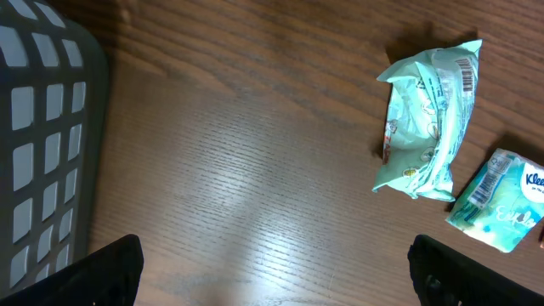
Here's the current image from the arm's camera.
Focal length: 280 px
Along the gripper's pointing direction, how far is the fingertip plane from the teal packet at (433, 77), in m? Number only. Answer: 0.115
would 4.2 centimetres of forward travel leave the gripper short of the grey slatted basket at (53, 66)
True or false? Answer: true
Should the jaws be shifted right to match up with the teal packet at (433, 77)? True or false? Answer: true
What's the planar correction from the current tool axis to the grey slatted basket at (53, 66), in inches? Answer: left 5.0, up 1.9
